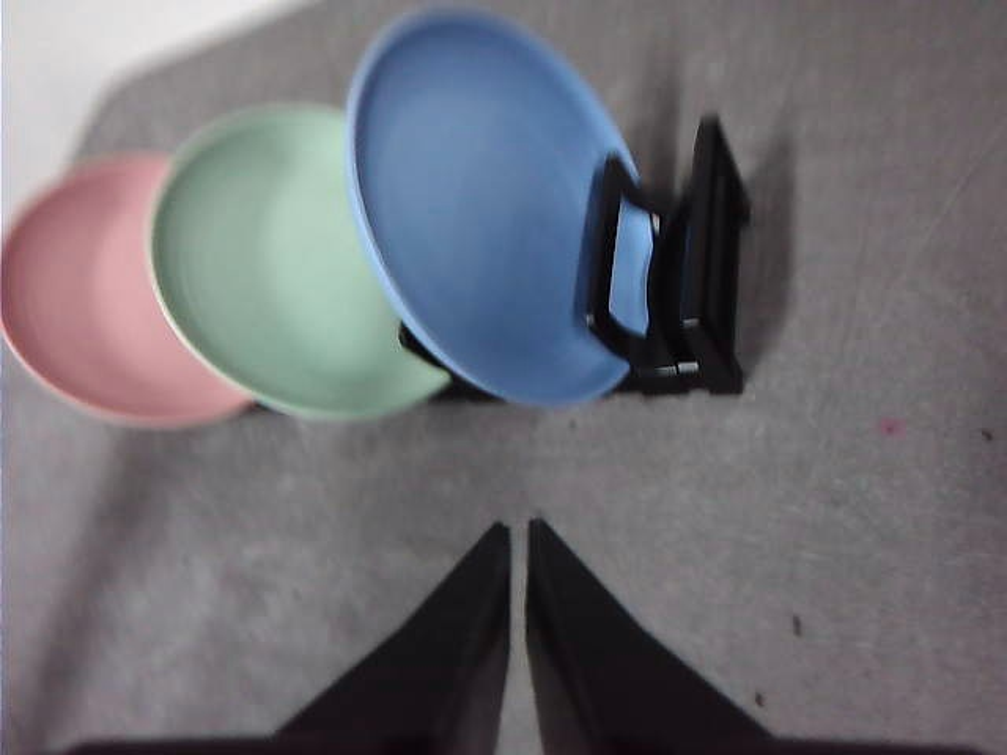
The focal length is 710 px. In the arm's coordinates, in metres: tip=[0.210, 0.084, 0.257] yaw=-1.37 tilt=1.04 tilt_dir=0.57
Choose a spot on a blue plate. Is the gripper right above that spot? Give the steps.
Blue plate: pixel (480, 137)
Going straight down, the gripper lands at: (812, 708)
Error right in the picture ≈ -0.078 m
Error up in the picture ≈ 0.250 m
Picture right, in the arm's axes = (cos(yaw), sin(yaw)) = (cos(-1.37), sin(-1.37)) = (0.199, -0.980)
Picture up, in the arm's axes = (-sin(yaw), cos(yaw)) = (0.980, 0.199)
Move = error right × picture right + error up × picture up = -0.078 × (0.199, -0.980) + 0.250 × (0.980, 0.199) = (0.229, 0.126) m
New position = tip + move = (0.210, 0.084) + (0.229, 0.126) = (0.439, 0.210) m
Length of the move = √(0.229² + 0.126²) = 0.261 m
Lined up (within 0.02 m)? 0.261 ≥ 0.02, so no
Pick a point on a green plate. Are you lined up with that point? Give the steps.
Green plate: pixel (268, 287)
Going straight down, the gripper lands at: (812, 708)
Error right in the picture ≈ -0.235 m
Error up in the picture ≈ 0.228 m
Picture right, in the arm's axes = (cos(yaw), sin(yaw)) = (cos(-1.37), sin(-1.37)) = (0.199, -0.980)
Picture up, in the arm's axes = (-sin(yaw), cos(yaw)) = (0.980, 0.199)
Move = error right × picture right + error up × picture up = -0.235 × (0.199, -0.980) + 0.228 × (0.980, 0.199) = (0.177, 0.276) m
New position = tip + move = (0.210, 0.084) + (0.177, 0.276) = (0.387, 0.360) m
Length of the move = √(0.177² + 0.276²) = 0.328 m
Lined up (within 0.02 m)? 0.328 ≥ 0.02, so no
